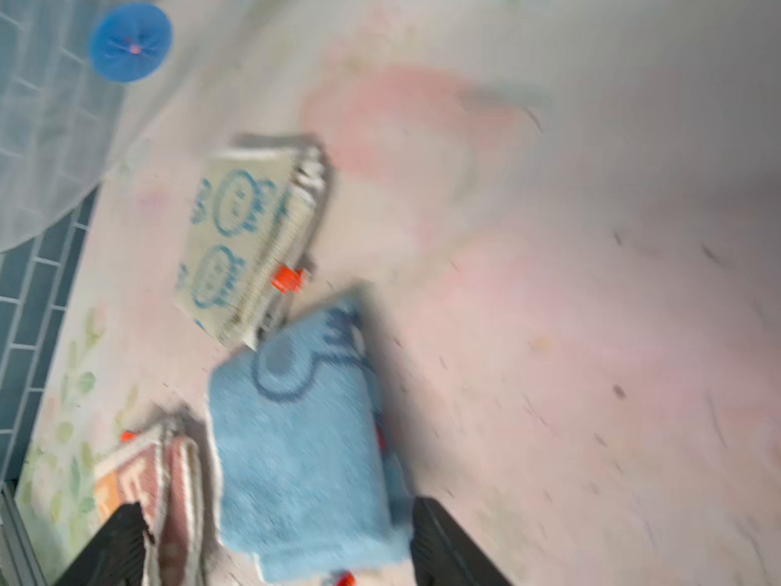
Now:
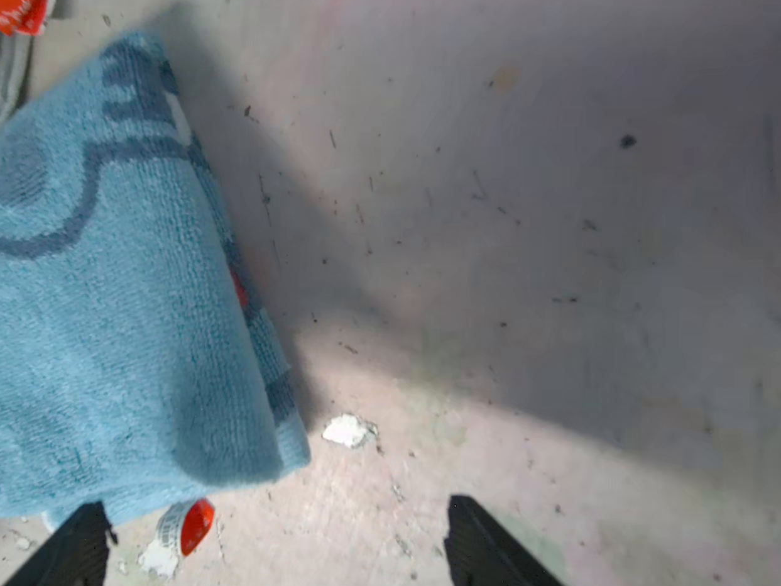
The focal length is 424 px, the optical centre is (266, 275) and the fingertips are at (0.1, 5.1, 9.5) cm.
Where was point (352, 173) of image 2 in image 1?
[452, 383]
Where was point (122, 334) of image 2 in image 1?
[317, 451]
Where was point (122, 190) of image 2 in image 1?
[327, 378]
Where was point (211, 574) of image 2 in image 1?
out of view
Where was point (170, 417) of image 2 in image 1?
[335, 503]
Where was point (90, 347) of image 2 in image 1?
[299, 456]
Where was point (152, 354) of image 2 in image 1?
[330, 466]
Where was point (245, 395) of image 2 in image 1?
[376, 497]
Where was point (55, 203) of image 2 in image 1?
[294, 377]
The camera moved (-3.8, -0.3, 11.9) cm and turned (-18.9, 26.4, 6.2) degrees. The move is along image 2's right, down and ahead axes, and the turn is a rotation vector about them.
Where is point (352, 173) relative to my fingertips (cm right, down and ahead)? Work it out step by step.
In image 1: (452, 383)
Lens distortion: small
Without the rotation = (452, 383) rotated by (18.9, -26.4, -6.2) degrees = (245, 227)
Disparity in x = 245 − 352 = -107 px
Pixels from centre = 245 − 266 = -21 px
Depth = (focal length × move right − pixels from centre × move ahead) ÷ disparity = (424 × (-3.8) − (-21) × 11.9) ÷ (-107) = (-1611.2 − (-249.9)) ÷ (-107) = -1361.3 ÷ (-107) = 12.7 cm
Right of the camera ≈ 2.6 cm
Down from the camera ≈ -2.9 cm
From the fingertips = (right, down, depth) − fingertips = (2.6, -2.9, 12.7) − (0.1, 5.1, 9.5) = (2.5, -8.0, 3.2) cm
If I closed now, would that point be between the fingertips? no
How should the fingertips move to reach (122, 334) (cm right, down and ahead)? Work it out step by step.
In image 1: (317, 451)
Lens distortion: small, but non-square pixels can throw off triangulation
Estimated depth ≈ 12.4 cm
Right of the camera = (x − centre x) × depth ÷ focal length = (122 − 266) × 12.4 ÷ 424 = -4.2 cm
Down from the camera = (y − centre y) × depth ÷ focal length = (334 − 275) × 12.4 ÷ 424 = 1.7 cm
From the fingertips = (right, down, depth) − fingertips = (-4.2, 1.7, 12.4) − (0.1, 5.1, 9.5) = (-4.3, -3.4, 2.9) cm
If I closed now, would that point be between the fingertips? no
